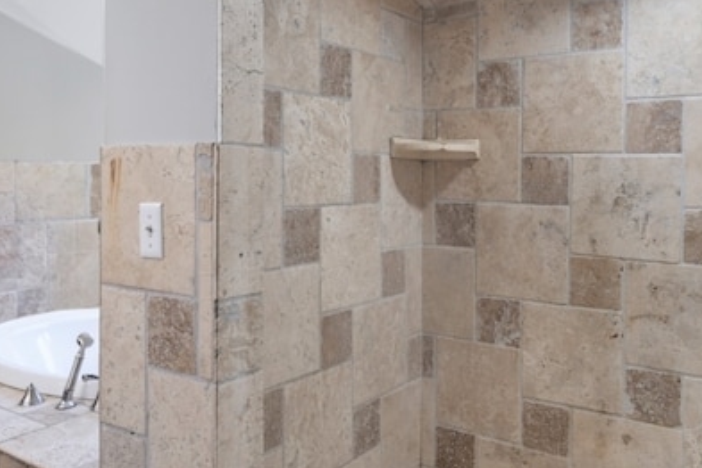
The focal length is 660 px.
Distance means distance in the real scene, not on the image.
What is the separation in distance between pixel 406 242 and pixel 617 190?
68 cm

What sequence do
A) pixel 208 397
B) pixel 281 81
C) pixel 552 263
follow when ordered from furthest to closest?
pixel 552 263 → pixel 281 81 → pixel 208 397

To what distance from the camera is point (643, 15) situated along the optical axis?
191 cm

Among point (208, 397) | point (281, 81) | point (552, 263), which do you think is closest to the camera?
point (208, 397)

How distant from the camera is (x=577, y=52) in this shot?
201cm

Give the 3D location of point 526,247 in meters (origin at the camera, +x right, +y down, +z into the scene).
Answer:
(0.56, 0.04, 2.13)

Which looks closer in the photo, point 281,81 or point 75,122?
point 281,81

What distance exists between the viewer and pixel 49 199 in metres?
3.28

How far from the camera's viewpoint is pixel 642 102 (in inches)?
75.6

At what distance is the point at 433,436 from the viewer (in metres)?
2.33

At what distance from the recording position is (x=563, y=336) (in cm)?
207

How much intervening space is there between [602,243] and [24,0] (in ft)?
8.94

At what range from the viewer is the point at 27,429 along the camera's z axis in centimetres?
180

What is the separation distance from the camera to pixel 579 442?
204 cm

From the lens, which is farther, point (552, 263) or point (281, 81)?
point (552, 263)

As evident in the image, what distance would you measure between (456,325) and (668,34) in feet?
3.61

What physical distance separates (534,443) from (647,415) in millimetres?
364

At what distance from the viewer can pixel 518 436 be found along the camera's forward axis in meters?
2.15

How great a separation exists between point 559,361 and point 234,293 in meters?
1.20

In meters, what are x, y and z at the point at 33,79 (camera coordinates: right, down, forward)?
(-1.59, -0.77, 3.28)

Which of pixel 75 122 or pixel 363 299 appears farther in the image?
pixel 75 122

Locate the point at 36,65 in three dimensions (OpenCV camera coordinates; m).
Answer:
(-1.58, -0.85, 3.29)

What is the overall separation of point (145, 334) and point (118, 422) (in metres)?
0.23
